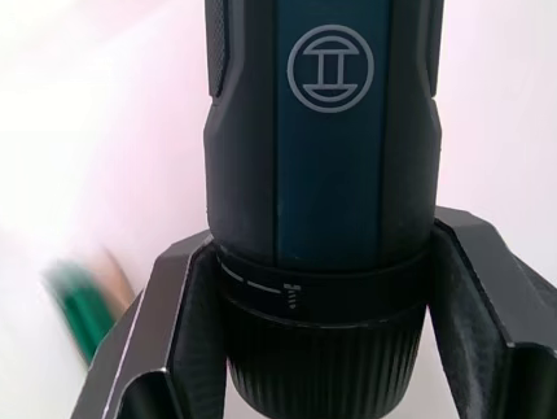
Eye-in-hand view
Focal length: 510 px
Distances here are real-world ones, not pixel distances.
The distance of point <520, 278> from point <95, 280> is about 14.0 centimeters.
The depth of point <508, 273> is 6.9 centimeters.
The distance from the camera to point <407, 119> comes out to 6.8 centimeters.
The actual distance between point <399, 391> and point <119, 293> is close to 11.5 centimeters.
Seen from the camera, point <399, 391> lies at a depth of 9.0 centimeters.
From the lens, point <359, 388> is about 8.2 centimeters away.
